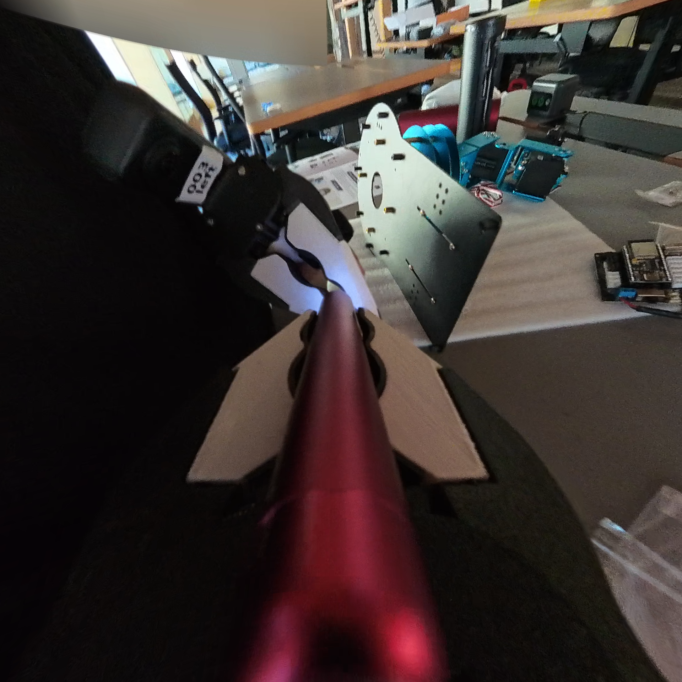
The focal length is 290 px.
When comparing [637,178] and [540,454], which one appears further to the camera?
[637,178]

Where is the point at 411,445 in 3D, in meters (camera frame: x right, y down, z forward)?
(0.017, 0.025, 0.069)

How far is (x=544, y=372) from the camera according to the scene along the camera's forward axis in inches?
9.27

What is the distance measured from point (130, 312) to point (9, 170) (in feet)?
0.296

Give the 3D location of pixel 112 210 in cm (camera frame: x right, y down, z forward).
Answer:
(-15.7, -8.9, 19.7)

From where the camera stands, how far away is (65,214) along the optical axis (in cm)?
17.3

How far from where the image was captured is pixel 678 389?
0.206 meters

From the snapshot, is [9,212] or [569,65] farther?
[569,65]

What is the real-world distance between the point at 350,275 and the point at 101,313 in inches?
6.39

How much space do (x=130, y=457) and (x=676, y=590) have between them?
0.318m

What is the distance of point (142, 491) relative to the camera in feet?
0.198

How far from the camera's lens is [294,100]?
110.9 cm

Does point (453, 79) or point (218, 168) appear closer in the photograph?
point (218, 168)

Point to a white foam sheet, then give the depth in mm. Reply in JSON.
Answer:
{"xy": [535, 280], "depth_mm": 299}

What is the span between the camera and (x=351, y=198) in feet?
1.755

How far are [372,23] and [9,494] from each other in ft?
17.898

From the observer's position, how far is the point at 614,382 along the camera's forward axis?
0.218 m

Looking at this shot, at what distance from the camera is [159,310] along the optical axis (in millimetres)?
220
